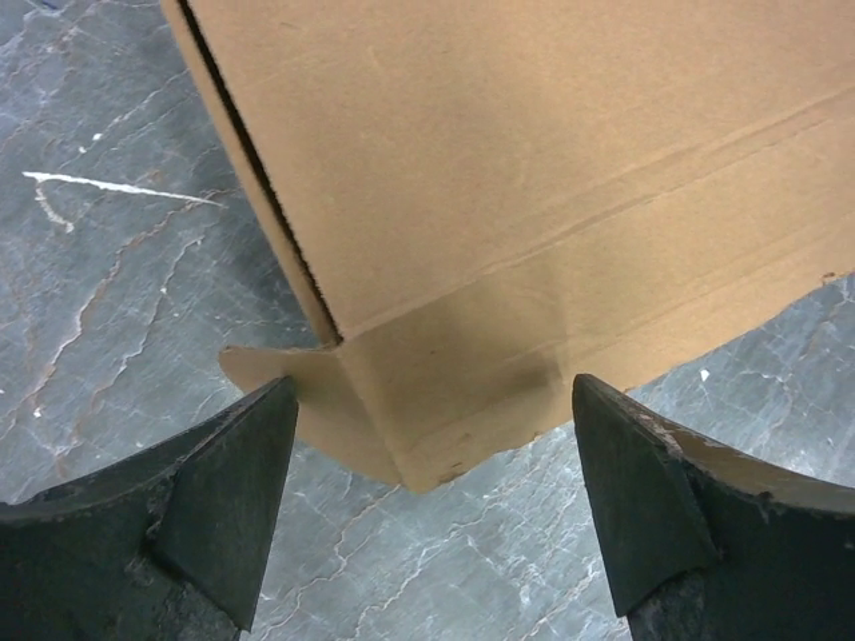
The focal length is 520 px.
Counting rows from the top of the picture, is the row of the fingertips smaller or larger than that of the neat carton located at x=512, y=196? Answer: Larger.
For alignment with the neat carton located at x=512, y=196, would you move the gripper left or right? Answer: Right.
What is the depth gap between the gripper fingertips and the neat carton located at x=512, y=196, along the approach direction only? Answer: Approximately 0.031 m.
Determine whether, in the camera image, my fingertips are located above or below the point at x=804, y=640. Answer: Above.
